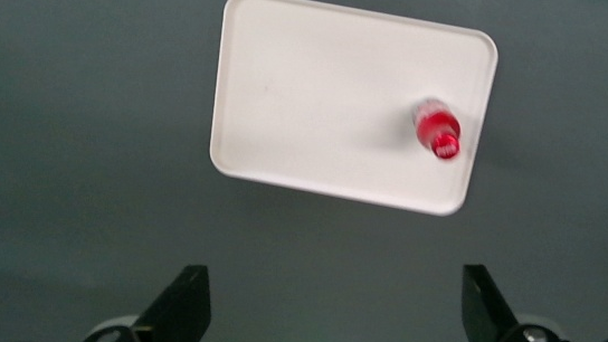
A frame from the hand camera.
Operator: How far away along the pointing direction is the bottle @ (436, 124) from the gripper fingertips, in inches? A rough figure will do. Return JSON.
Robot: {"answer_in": 13}
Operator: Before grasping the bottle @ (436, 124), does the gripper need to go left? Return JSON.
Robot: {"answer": false}
